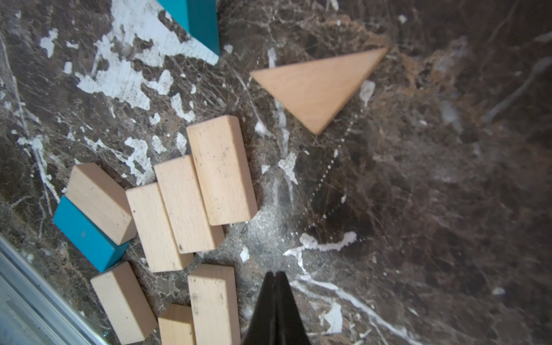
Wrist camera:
Is the tan rectangle located at 215,138 on the gripper's right or left side?
Answer: Left.
how much to move the arm left or right and up or down so it lines up with the blue triangle located at 194,13
(in millimetres) A rough figure will do. Spell it out.
Answer: Left: forty millimetres, up: one hundred eleven millimetres.
how far till the fingertips are even with the blue triangle located at 194,13
(in millimetres) A rough figure will do. Spell it out.
Answer: Fifty-four millimetres.
so is the tan triangle located at 315,86 left of the tool tip or what
Return a boolean.
Answer: False
How far do the fingertips need to slide left or right to match up with the blue rectangle located at 95,245? (in millimetres) A rough figure will do. Spell it out.
Answer: Left: one hundred forty-three millimetres.
What's the depth to the blue rectangle located at 95,245? (in millimetres) A rough figure will do. Spell it out.
Answer: One hundred fifty-two millimetres.
